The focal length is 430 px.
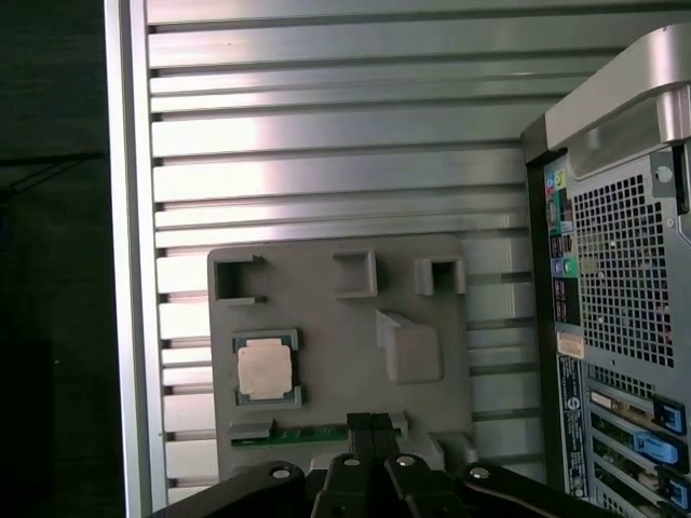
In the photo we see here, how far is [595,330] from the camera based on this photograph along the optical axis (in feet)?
0.987

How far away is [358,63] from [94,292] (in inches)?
44.01

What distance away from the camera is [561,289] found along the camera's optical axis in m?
0.343

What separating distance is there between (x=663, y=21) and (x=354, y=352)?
0.409 meters

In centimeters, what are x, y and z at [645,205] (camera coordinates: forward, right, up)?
(24.6, 17.5, 3.4)

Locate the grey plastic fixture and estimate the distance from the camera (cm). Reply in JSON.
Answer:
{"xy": [325, 285], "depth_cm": 36.7}

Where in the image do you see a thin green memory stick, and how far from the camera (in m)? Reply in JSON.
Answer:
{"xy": [303, 435], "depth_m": 0.346}

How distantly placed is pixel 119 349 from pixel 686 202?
416 millimetres

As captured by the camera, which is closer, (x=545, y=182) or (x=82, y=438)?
(x=545, y=182)

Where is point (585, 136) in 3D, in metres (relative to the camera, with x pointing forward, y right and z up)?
(0.301, 0.172, 0.090)

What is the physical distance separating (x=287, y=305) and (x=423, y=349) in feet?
0.543

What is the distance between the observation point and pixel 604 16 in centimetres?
38.5

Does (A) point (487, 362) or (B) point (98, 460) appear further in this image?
(B) point (98, 460)

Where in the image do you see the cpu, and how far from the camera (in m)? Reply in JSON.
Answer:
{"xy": [267, 368], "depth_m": 0.349}

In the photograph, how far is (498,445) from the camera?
371 mm

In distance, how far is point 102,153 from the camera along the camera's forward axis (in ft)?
3.739

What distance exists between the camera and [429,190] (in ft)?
1.239

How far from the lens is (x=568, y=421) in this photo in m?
0.356

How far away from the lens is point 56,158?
105.1 cm

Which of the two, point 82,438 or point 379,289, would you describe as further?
point 82,438
